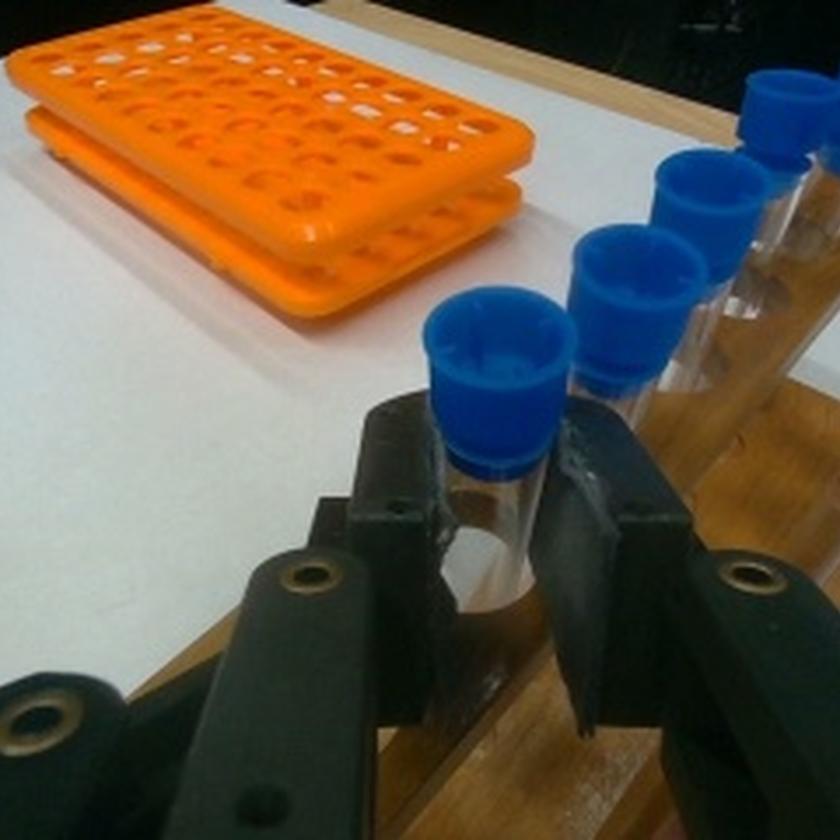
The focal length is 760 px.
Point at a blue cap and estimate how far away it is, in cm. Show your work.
Position in the image: (498, 330)
Endpoints: (500, 288), (500, 477)
Size in the image = 477 - 288 = 189 px
Actual size ≈ 1.9 cm
Depth = focal length · actual size / size in the image = 760 · 1.9 / 189 = 7.6 cm
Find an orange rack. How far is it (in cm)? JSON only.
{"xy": [313, 166], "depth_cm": 28.7}
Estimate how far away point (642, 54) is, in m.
1.460
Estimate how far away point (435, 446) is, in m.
0.084
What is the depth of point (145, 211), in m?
0.324
